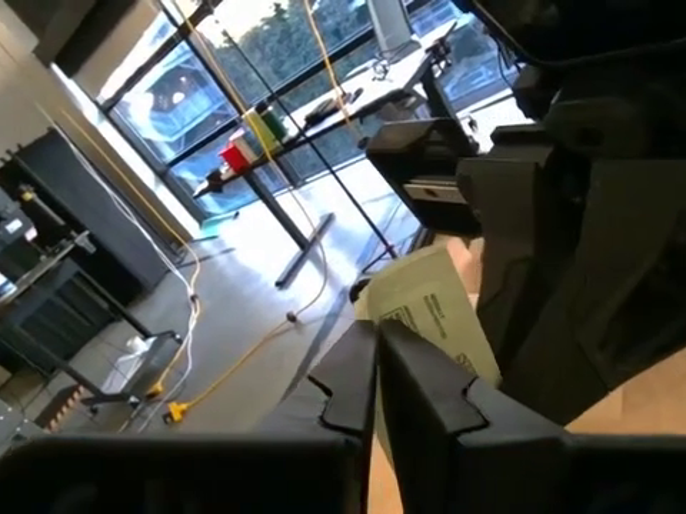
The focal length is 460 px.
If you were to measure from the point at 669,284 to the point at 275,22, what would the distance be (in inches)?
145.07

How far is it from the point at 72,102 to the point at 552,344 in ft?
17.414

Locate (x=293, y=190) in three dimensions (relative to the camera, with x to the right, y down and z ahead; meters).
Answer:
(-0.406, -0.544, 3.791)

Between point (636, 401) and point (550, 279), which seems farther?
point (636, 401)

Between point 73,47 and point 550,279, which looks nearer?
point 550,279

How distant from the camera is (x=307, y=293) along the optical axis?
276.9 cm

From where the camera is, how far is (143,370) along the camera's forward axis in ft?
9.923

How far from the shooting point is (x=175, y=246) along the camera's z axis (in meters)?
4.766

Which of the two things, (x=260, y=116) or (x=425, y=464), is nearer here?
(x=425, y=464)

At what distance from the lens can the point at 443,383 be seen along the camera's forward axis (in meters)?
0.072

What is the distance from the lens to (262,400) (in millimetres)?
2185

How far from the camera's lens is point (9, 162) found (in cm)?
377.1

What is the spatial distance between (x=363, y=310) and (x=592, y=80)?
8.9 cm

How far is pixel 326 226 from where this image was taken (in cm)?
343.0

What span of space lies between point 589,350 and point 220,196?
192.04 inches

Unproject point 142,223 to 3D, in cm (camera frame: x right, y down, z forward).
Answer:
(-199.8, -33.4, 455.0)

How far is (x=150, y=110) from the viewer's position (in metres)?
4.346

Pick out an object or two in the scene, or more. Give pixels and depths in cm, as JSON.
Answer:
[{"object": "sachet", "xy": [436, 311], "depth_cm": 11.0}]
